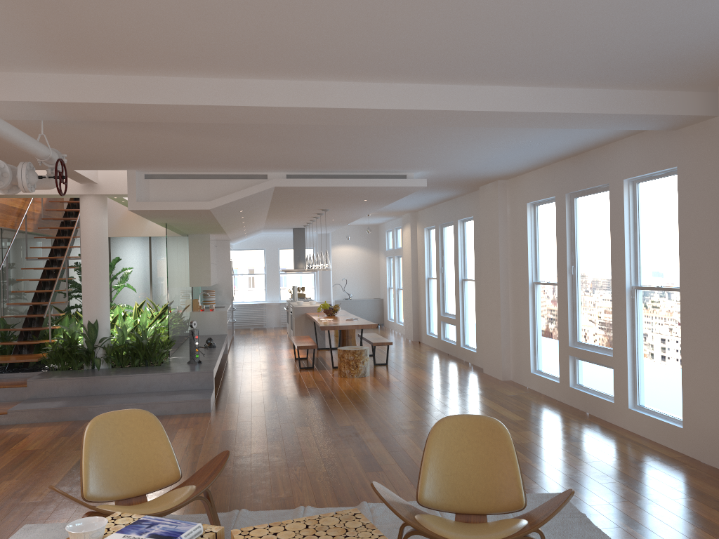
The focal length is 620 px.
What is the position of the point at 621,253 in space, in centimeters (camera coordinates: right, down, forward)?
(245, -15, 583)

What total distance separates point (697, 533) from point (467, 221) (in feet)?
23.2

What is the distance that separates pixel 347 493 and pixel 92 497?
1696mm

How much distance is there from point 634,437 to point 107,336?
20.4 feet

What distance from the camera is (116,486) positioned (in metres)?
3.54

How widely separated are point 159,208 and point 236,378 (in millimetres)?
3139

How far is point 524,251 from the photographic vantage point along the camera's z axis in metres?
7.92

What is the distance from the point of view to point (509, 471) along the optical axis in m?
3.24

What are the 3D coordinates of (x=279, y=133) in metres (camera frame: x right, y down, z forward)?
(-0.67, -1.13, 5.20)

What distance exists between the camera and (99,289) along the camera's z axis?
790 centimetres

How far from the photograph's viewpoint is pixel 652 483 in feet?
14.4

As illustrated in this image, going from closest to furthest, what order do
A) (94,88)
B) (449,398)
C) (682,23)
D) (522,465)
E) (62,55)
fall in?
(682,23)
(62,55)
(94,88)
(522,465)
(449,398)

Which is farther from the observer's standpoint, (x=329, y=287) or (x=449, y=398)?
(x=329, y=287)

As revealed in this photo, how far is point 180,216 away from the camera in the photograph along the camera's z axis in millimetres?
7811

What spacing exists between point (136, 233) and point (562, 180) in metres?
8.35

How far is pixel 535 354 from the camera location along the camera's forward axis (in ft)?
25.6

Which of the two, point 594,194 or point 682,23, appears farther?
point 594,194

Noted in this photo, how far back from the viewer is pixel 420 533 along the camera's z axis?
2900 mm

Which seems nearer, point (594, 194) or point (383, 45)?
point (383, 45)

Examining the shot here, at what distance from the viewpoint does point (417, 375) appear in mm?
8935

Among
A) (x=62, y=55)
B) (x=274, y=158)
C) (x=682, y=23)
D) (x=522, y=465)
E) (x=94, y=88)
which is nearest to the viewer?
(x=682, y=23)

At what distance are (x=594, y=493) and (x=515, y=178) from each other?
475 centimetres

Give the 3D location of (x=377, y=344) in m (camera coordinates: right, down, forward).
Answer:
(0.28, 1.19, 9.79)
